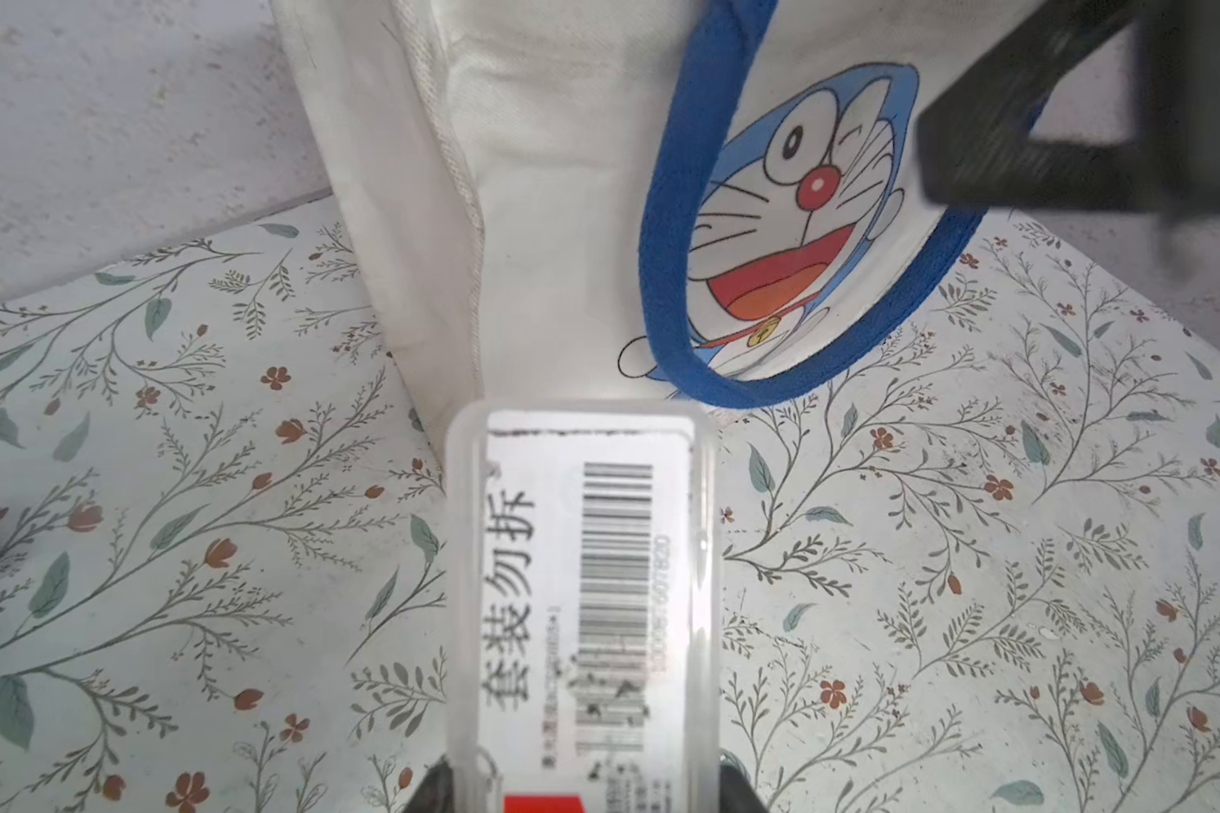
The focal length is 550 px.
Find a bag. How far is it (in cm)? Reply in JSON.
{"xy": [638, 212], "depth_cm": 16.9}
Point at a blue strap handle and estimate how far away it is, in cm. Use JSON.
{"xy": [726, 42], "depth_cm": 12.0}
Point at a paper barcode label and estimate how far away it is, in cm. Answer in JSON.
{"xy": [584, 614], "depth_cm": 7.2}
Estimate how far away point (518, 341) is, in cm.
19.6
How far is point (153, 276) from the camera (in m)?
0.36
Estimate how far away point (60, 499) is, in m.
0.29
